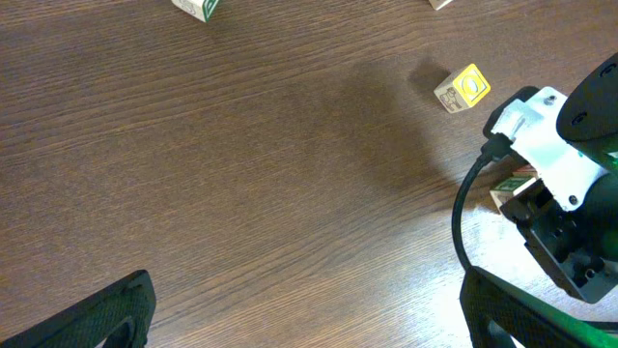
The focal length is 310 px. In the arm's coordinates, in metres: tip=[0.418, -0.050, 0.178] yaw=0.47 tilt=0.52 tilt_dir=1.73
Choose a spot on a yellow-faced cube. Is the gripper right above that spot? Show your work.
Yellow-faced cube: at (464, 87)
Spot straight below the gripper: (273, 220)
Error right in the image ≈ 0.172 m
Error up in the image ≈ 0.122 m
Image right, in the arm's axes = (cos(yaw), sin(yaw)) = (cos(0.47), sin(0.47)) = (0.892, 0.453)
Image up, in the arm's axes = (-sin(yaw), cos(yaw)) = (-0.453, 0.892)
Move = error right × image right + error up × image up = 0.172 × (0.892, 0.453) + 0.122 × (-0.453, 0.892) = (0.098, 0.187) m
Target = tip + move = (0.418, -0.050) + (0.098, 0.187) = (0.516, 0.137) m
Distance to move = √(0.098² + 0.187²) = 0.211 m
Lined up (within 0.02 m)? 0.211 ≥ 0.02, so no
